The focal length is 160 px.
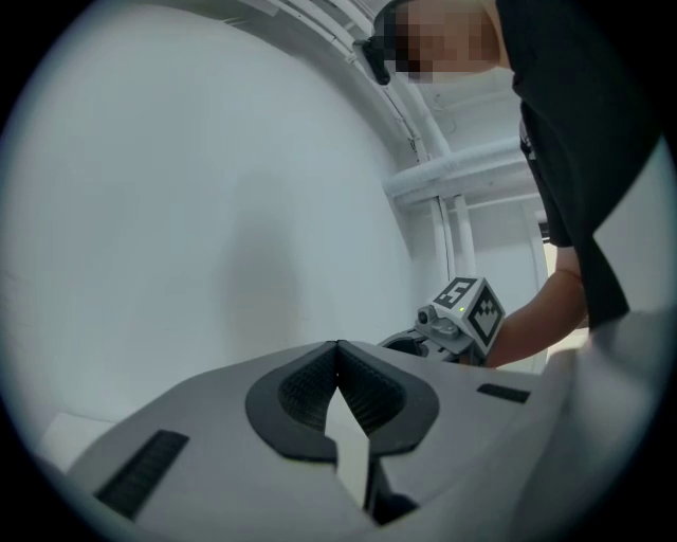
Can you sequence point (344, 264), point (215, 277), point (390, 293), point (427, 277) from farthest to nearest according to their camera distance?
point (427, 277) > point (390, 293) > point (344, 264) > point (215, 277)

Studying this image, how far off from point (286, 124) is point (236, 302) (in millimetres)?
718

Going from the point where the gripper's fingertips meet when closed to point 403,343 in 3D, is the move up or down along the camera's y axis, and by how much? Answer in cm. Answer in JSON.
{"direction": "down", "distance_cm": 5.8}

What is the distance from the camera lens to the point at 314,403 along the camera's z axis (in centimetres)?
7.6

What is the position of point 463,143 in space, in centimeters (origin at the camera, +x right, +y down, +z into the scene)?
(112.8, -114.1, 98.5)

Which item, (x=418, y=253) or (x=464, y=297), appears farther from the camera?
(x=418, y=253)

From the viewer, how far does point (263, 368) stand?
6.8 cm

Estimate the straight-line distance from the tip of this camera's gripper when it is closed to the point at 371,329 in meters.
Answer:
0.781

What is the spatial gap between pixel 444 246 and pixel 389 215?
47.4cm

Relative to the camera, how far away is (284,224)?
49.9cm

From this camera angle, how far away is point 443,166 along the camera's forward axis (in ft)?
2.746

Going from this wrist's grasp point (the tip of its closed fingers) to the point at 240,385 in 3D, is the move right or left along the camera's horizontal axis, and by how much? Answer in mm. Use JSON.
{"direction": "left", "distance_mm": 50}

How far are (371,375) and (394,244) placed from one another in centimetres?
116.0

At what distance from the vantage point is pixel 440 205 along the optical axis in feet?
3.625

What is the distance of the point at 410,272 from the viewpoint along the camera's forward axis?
53.37 inches

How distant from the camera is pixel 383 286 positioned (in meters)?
0.950

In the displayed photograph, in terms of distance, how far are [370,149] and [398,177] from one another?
1.002ft

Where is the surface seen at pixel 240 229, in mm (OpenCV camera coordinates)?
(-269, -112, 393)

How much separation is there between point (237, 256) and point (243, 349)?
251 mm

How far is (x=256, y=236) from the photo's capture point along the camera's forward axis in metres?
0.427

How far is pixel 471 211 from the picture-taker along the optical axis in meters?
1.085

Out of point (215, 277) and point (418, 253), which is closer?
point (215, 277)

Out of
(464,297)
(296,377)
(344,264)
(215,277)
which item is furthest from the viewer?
(344,264)

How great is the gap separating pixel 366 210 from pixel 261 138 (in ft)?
2.116

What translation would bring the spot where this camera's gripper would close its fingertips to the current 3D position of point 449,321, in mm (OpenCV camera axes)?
(131, 12, 63)

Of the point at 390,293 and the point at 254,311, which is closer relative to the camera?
the point at 254,311

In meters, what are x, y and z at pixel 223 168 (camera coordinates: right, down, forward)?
(-0.329, -0.290, 0.354)
